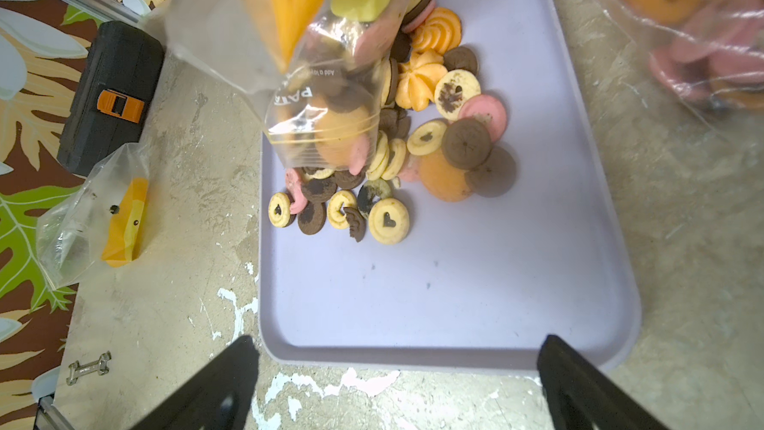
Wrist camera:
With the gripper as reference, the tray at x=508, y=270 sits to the right.
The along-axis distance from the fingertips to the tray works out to 70 mm.
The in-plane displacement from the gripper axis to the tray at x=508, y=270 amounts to 64 mm to the right and 28 mm down.
